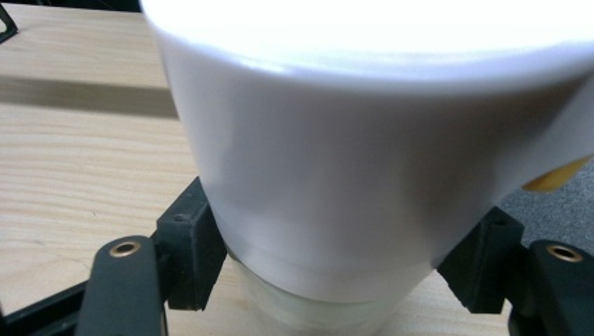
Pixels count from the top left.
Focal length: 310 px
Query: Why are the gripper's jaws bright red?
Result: They aren't red; they're black.
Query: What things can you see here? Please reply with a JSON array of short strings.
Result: ["white cup-like object", "black gripper jaws", "pale wood-grain surface", "yellow item partly in view", "grey speckled surface"]
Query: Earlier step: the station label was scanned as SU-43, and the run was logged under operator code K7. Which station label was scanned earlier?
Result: The station label scanned earlier was SU-43.
Query: Depth to the white cup seen at column 364, row 153, please. [centimeters] Use a full sentence.
Result: Judging by eye, the white cup seen at column 364, row 153 is 4.1 centimetres from the camera.
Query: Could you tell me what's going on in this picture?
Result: A black gripper has its two jaws on either side of a white, tapered, cup-like object above a pale wood-grain surface.
